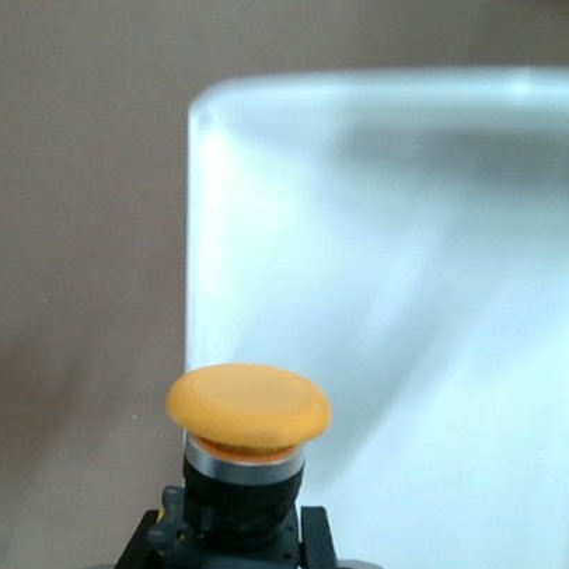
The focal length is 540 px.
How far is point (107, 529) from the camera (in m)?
0.446
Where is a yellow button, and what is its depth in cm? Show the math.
Position in the image: (258, 409)
Endpoints: (167, 409), (330, 409)
Apparent size = 330 - 167 = 163 px
True size ≈ 3.8 cm
Depth = focal length × true size / apparent size = 540 × 3.8 / 163 = 12.6 cm
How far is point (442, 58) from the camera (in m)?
0.357
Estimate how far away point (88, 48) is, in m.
0.346
